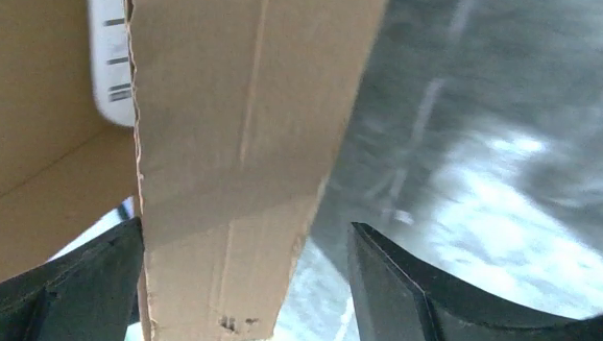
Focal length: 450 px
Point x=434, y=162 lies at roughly 0.185 m from the camera.
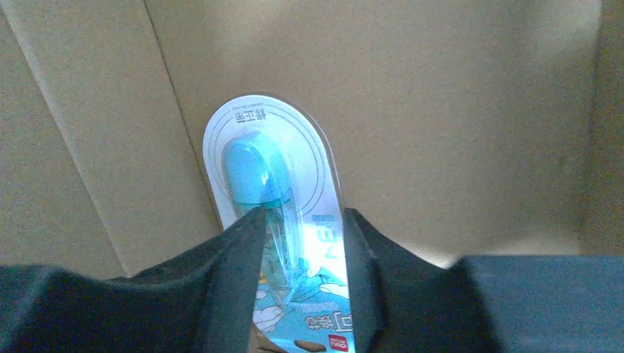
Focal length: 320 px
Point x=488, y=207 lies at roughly 0.149 m from the camera.
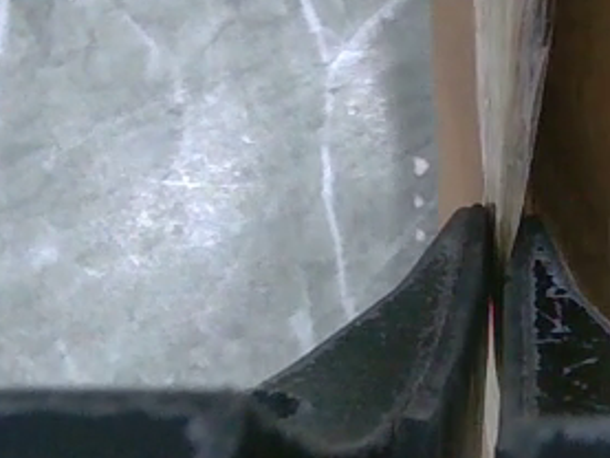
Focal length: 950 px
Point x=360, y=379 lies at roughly 0.085 m from the camera.
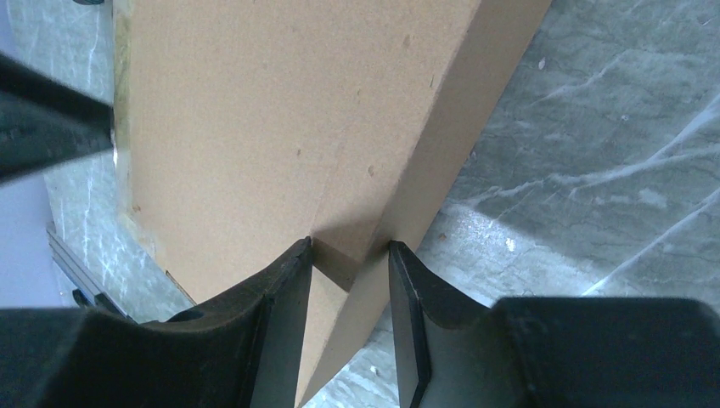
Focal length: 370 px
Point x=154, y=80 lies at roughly 0.183 m from the camera.
